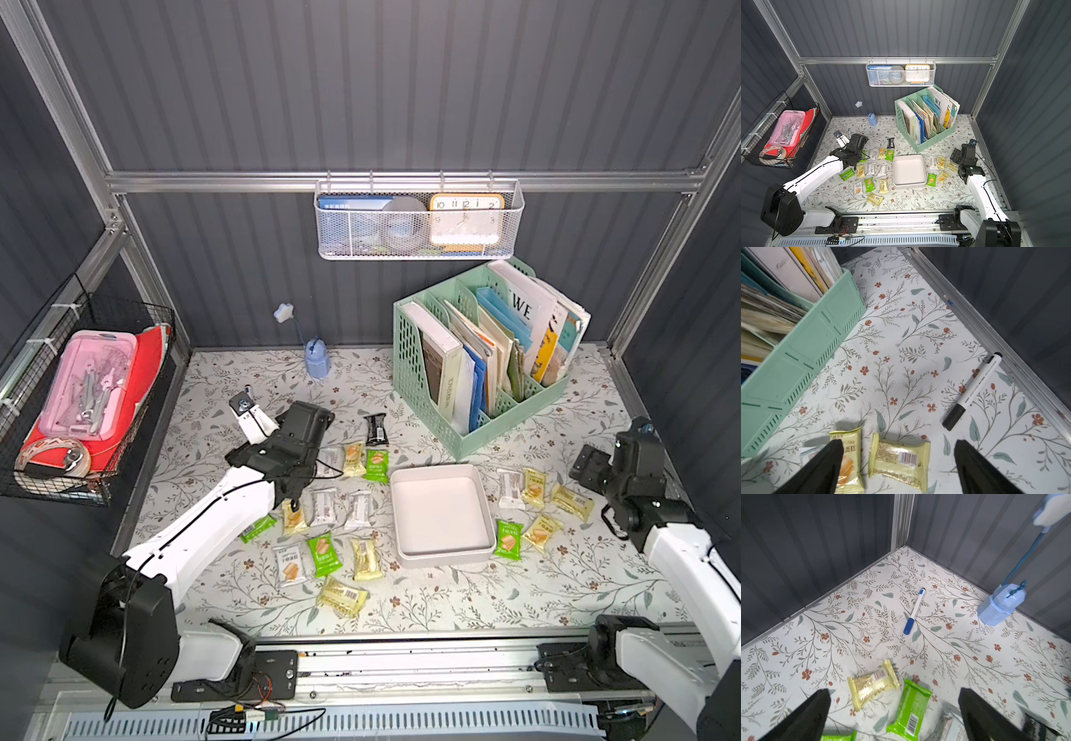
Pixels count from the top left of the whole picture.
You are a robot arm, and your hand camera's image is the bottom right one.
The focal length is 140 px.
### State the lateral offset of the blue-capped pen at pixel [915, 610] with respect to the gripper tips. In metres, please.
right by 0.059 metres

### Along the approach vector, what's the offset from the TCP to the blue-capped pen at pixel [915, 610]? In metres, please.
approximately 0.253 metres

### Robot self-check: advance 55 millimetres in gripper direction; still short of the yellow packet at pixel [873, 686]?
yes

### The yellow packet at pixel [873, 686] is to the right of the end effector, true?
no

